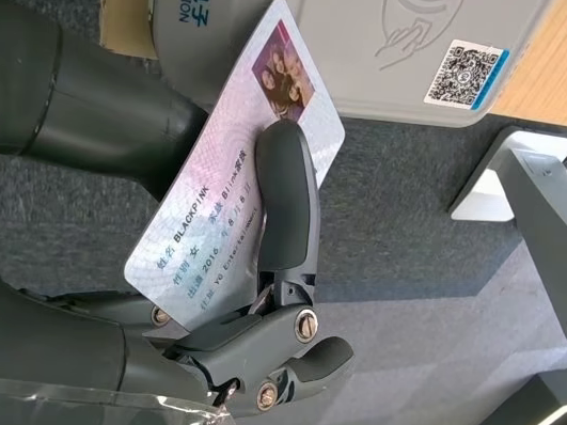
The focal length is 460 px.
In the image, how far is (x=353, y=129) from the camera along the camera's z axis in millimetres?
1159

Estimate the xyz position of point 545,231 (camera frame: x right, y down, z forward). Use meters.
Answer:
(0.685, 0.050, 1.219)

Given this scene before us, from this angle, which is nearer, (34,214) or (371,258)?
(34,214)

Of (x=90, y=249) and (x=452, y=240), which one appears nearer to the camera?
(x=90, y=249)

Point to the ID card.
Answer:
(234, 200)

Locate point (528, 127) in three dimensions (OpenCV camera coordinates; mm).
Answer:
(703, -244, 1352)

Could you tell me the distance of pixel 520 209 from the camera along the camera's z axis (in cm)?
128.9

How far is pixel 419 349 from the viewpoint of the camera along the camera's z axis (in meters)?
2.096

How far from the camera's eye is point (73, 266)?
1139mm

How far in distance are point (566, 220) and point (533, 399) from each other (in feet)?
7.202

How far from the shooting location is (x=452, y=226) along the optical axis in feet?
5.110

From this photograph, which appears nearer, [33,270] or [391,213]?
[33,270]

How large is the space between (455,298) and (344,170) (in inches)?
37.88

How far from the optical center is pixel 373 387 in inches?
86.99

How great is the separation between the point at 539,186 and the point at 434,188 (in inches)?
10.94

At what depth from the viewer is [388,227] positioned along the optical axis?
1.456 meters

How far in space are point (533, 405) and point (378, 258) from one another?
6.834 ft

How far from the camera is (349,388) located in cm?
213.3
